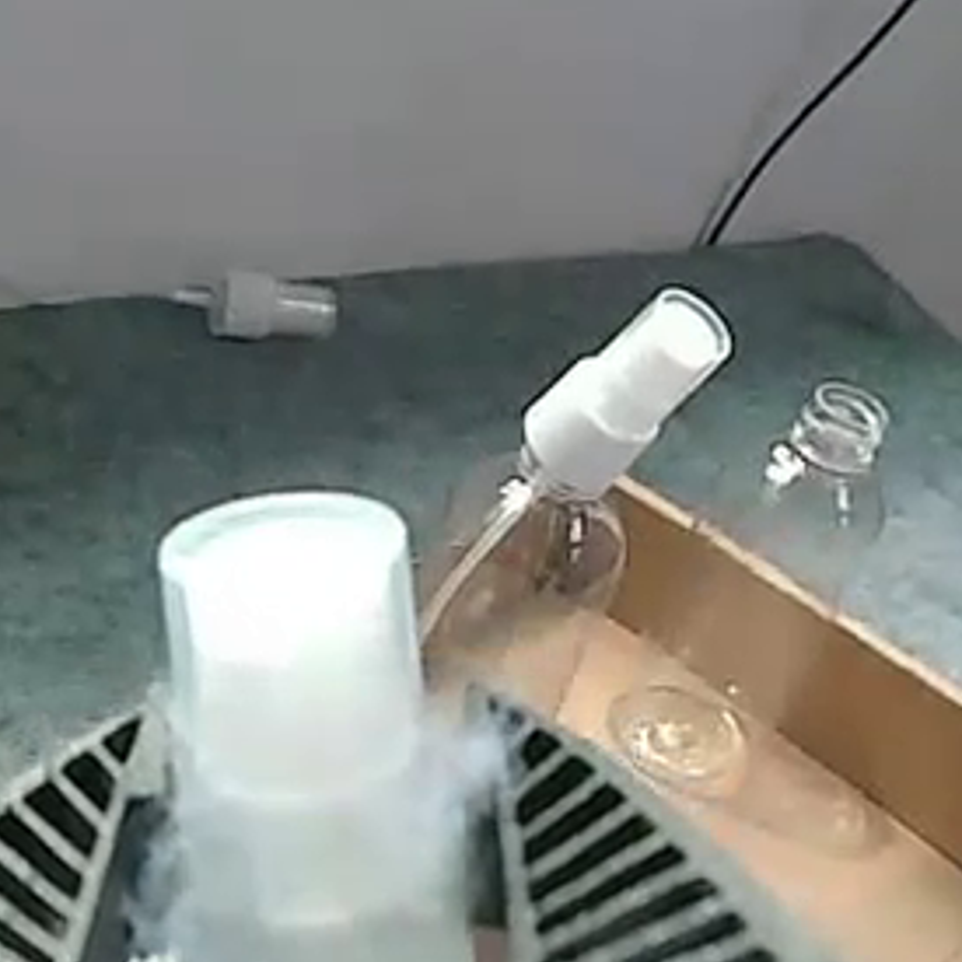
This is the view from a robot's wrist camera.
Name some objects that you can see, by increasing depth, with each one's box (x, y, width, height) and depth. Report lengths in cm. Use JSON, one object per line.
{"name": "white spray nozzle", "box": [525, 287, 206, 210], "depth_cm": 31.7}
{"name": "clear plastic bottle", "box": [416, 290, 315, 427], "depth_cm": 33.1}
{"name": "clear plastic bottle", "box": [609, 381, 280, 420], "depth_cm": 37.5}
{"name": "white spray nozzle", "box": [171, 269, 168, 70], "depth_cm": 53.3}

